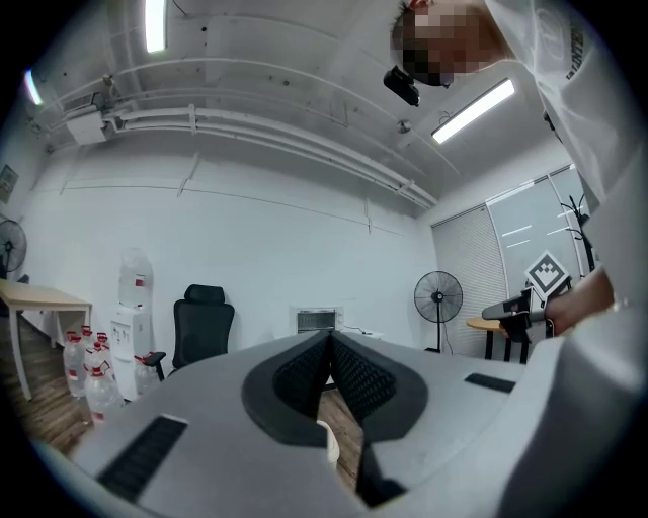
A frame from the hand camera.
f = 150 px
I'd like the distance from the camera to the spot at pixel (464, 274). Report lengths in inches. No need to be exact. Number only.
77
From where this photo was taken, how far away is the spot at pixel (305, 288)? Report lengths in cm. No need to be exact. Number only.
161
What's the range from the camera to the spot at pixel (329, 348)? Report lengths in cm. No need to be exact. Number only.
10
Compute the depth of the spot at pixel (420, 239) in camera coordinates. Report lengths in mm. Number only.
2716
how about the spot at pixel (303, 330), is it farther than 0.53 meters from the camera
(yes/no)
yes
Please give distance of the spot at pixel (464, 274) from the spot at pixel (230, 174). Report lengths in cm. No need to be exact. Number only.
364
